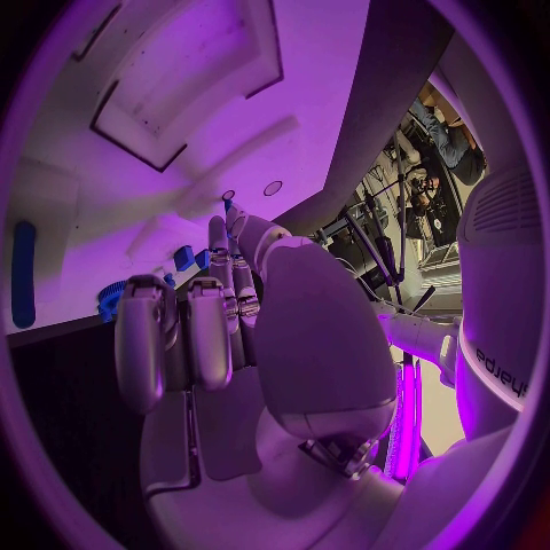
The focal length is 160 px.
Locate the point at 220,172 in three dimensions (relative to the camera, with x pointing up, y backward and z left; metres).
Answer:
(0.060, -0.101, 0.037)

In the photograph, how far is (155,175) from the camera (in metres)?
0.073

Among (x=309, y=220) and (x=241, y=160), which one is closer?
(x=241, y=160)

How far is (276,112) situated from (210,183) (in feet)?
0.209

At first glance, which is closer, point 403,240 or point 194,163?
point 194,163

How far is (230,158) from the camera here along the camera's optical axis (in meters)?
0.096

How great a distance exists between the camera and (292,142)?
112mm

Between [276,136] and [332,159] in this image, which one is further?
[332,159]

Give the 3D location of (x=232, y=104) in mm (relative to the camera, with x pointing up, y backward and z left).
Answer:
(73, -62, 21)

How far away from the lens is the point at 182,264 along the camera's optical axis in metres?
0.158

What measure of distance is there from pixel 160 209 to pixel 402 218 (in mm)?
748

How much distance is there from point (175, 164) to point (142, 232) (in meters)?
0.063

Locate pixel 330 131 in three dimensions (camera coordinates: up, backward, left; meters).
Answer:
(0.110, -0.117, -0.058)

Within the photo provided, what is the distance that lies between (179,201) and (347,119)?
16.5cm

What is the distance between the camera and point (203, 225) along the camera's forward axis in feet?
0.491

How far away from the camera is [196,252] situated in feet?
0.620

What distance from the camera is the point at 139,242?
0.360 feet

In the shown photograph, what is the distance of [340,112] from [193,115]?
0.122 metres

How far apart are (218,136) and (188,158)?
22 mm

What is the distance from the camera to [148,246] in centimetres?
12.3

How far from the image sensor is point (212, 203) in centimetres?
12.6

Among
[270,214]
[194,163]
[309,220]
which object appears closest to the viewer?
[194,163]

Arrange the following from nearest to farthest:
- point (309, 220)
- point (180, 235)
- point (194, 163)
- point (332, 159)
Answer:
point (194, 163), point (180, 235), point (332, 159), point (309, 220)
